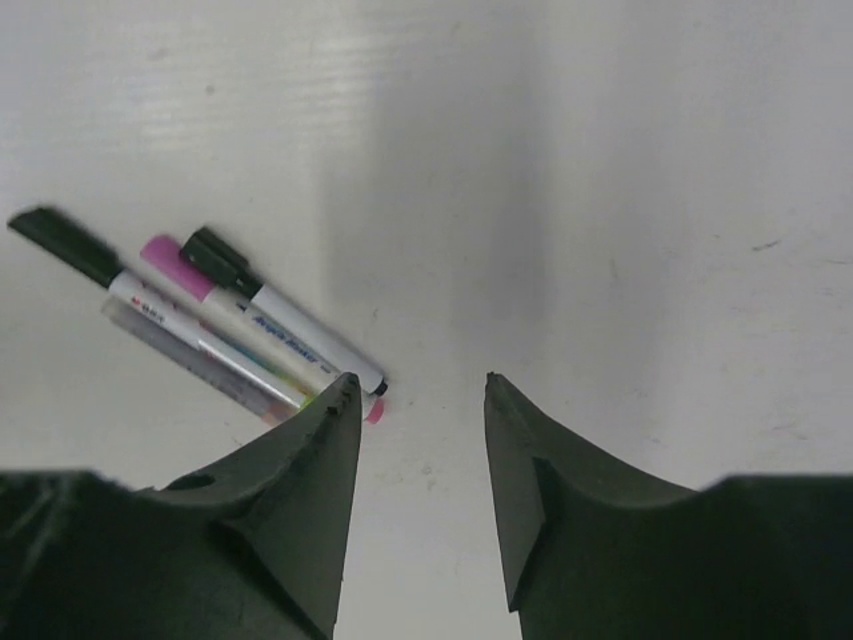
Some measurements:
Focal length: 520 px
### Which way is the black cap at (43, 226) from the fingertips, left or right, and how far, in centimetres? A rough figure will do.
15 centimetres to the left.

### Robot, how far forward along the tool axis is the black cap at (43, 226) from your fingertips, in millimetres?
76 millimetres.

